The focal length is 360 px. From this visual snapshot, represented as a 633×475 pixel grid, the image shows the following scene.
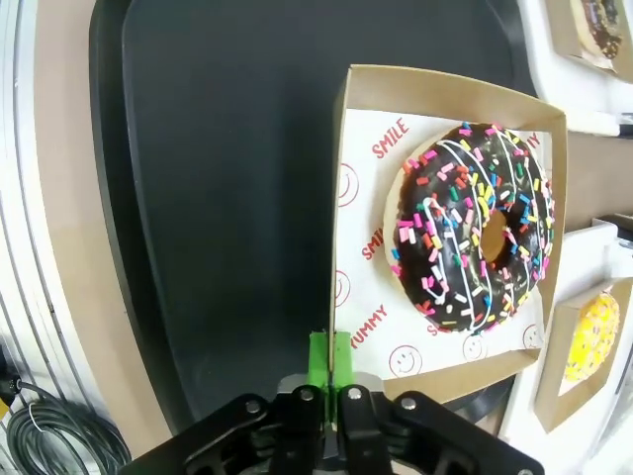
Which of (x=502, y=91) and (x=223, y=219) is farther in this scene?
(x=223, y=219)

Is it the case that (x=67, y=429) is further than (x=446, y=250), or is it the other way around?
(x=67, y=429)

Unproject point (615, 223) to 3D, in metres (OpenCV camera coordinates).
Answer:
(0.280, -0.020, 0.251)

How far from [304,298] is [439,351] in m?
0.079

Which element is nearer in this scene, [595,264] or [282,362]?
[282,362]

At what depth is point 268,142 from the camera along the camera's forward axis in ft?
0.570

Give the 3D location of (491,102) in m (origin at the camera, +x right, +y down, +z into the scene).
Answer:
(0.076, -0.063, 0.135)

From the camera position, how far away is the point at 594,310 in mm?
247

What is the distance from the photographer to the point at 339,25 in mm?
169

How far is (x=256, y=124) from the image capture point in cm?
17.0

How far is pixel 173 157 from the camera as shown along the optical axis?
16.2cm

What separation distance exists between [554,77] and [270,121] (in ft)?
0.699

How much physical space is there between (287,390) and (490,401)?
237 millimetres

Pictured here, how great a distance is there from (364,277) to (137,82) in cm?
14.4

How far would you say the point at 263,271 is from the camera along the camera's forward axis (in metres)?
0.188

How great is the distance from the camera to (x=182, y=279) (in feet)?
0.578

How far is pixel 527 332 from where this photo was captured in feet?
0.582

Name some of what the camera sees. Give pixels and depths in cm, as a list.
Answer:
- small brown cardboard tray [436, 90]: 12.8 cm
- black tray [199, 198]: 17.0 cm
